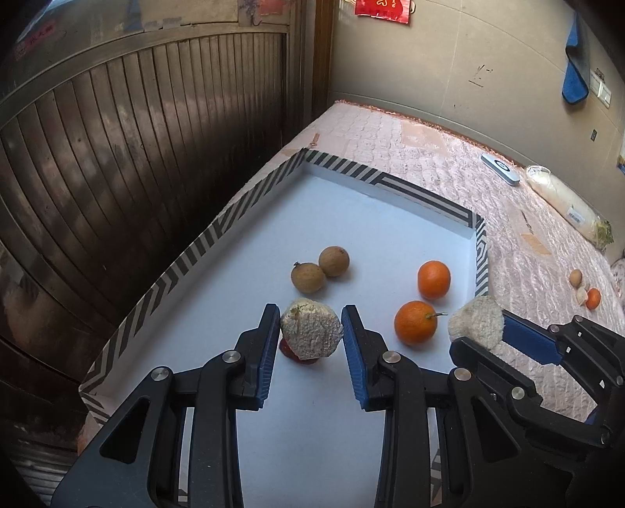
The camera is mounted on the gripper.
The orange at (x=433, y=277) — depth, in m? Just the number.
0.167
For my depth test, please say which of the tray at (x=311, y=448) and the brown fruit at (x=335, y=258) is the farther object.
brown fruit
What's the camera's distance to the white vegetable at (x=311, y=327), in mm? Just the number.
110
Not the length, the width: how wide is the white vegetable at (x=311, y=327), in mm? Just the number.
28
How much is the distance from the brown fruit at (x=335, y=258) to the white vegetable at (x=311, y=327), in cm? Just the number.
8.1
